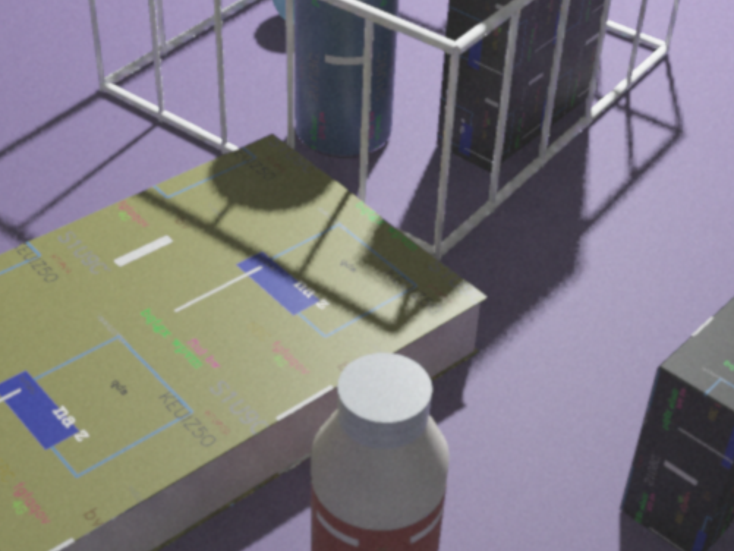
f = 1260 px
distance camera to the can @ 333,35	62.2 cm
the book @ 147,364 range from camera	51.2 cm
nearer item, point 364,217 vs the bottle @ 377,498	The bottle @ 377,498
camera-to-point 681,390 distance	44.8 cm
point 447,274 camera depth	55.8 cm
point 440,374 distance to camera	55.8 cm
